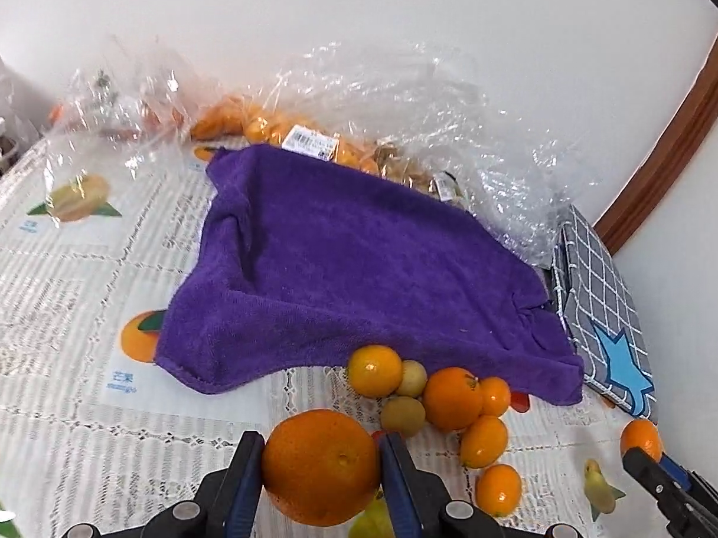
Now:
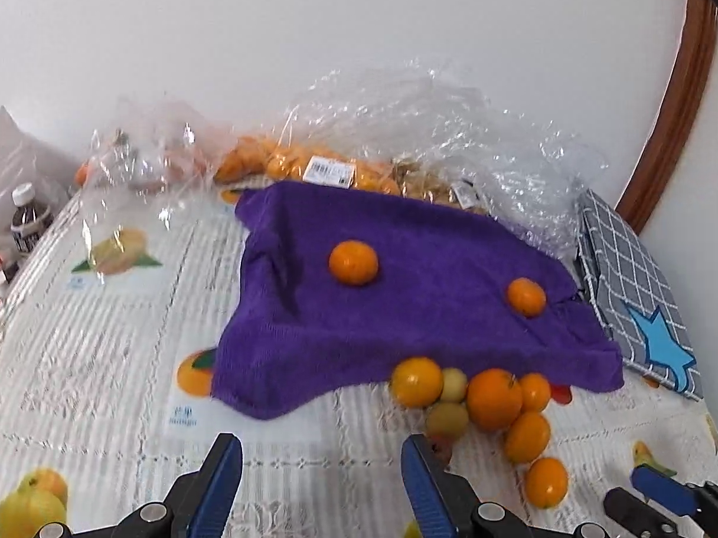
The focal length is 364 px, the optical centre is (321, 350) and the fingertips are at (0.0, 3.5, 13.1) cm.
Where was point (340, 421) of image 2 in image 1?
[289, 404]
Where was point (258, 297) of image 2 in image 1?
[218, 260]
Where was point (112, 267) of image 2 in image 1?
[69, 213]
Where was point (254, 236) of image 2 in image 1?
[222, 196]
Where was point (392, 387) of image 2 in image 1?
[348, 373]
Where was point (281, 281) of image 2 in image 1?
[244, 247]
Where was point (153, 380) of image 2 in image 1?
[95, 339]
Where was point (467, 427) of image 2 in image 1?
[422, 424]
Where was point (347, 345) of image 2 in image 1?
[307, 323]
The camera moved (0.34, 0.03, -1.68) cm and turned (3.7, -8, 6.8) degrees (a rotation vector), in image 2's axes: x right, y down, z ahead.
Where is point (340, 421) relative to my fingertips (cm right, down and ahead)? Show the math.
Match in image 1: (289, 404)
Lens distortion: small
Without the rotation = (289, 404) rotated by (-3.7, 8, -6.8) degrees = (348, 429)
Shift in x = 348 − 340 = 8 px, too small to triangulate
Estimated depth ≈ 22.8 cm
Right of the camera = (x − centre x) × depth ÷ focal length = (340 − 321) × 22.8 ÷ 364 = 1.2 cm
Down from the camera = (y − centre y) × depth ÷ focal length = (421 − 350) × 22.8 ÷ 364 = 4.4 cm
Offset = (right, down, depth) − fingertips = (1.2, 4.4, 22.8) − (0.0, 3.5, 13.1) = (1.2, 0.9, 9.7) cm
Would closing now pinch that exact spot? no
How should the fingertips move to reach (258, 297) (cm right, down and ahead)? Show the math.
Match in image 1: (218, 260)
Lens distortion: small
Without the rotation = (218, 260) rotated by (-3.7, 8, -6.8) degrees = (264, 296)
Shift in x = 264 − 258 = 6 px, too small to triangulate
Estimated depth ≈ 23.7 cm
Right of the camera = (x − centre x) × depth ÷ focal length = (258 − 321) × 23.7 ÷ 364 = -4.1 cm
Down from the camera = (y − centre y) × depth ÷ focal length = (297 − 350) × 23.7 ÷ 364 = -3.5 cm
Offset = (right, down, depth) − fingertips = (-4.1, -3.5, 23.7) − (0.0, 3.5, 13.1) = (-4.1, -7.0, 10.6) cm
Would closing now pinch that exact spot? no
